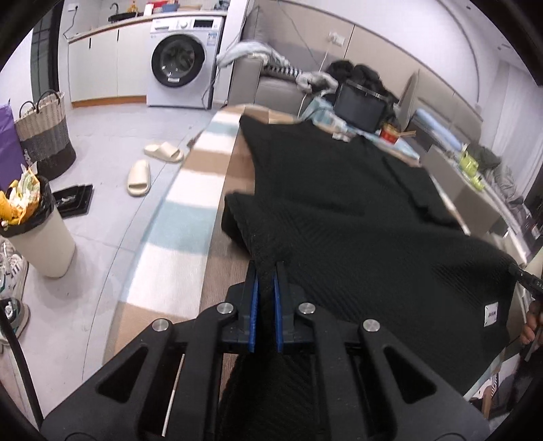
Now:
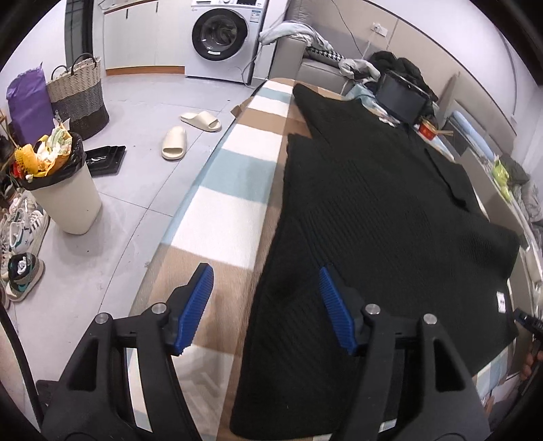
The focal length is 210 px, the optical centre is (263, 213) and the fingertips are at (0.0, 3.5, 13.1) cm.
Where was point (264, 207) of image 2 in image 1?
[205, 258]
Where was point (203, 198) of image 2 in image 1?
[150, 255]
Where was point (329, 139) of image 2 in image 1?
[274, 172]
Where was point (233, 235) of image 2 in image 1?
[178, 288]
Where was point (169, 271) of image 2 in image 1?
[127, 326]
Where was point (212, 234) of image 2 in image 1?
[160, 289]
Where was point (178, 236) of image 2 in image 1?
[132, 294]
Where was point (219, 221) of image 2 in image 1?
[165, 277]
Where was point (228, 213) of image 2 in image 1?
[173, 268]
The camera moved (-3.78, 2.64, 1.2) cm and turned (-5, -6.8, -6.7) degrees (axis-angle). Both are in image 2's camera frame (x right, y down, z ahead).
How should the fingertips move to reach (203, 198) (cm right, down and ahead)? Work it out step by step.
Match in image 1: (150, 255)
Lens distortion: too large to triangulate
Depth ≈ 18.5 cm
Right of the camera = (x − centre x) × depth ÷ focal length = (203 − 263) × 18.5 ÷ 210 = -5.3 cm
Down from the camera = (y − centre y) × depth ÷ focal length = (198 − 213) × 18.5 ÷ 210 = -1.3 cm
Offset = (right, down, depth) − fingertips = (-5.3, -1.3, 18.5) − (0.0, 3.5, 13.1) = (-5.3, -4.8, 5.4) cm
Would closing now pinch that exact spot? no
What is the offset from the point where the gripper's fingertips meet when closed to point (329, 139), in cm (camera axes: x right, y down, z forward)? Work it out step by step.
Match in image 1: (274, 172)
Lens distortion: too large to triangulate
Depth ≈ 27.5 cm
Right of the camera ≈ 9.5 cm
Down from the camera ≈ -10.5 cm
Offset = (right, down, depth) − fingertips = (9.5, -10.5, 27.5) − (0.0, 3.5, 13.1) = (9.5, -14.0, 14.4) cm
Would closing now pinch that exact spot? no
